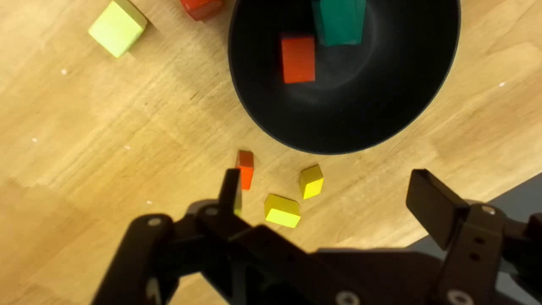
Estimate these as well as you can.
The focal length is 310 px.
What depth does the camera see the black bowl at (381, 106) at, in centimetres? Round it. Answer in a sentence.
Seen from the camera, the black bowl at (381, 106) lies at a depth of 29 centimetres.
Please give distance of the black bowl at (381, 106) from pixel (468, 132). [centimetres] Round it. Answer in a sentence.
The vector from the black bowl at (381, 106) to pixel (468, 132) has a length of 13 centimetres.
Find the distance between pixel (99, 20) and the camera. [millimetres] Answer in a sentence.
The z-distance from the camera to pixel (99, 20) is 238 millimetres.
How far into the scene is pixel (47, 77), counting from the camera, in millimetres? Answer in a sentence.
Pixel (47, 77) appears at a camera distance of 284 millimetres.
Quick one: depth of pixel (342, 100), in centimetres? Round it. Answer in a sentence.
The distance between the lens and pixel (342, 100) is 31 centimetres.
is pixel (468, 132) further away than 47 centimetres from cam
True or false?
false
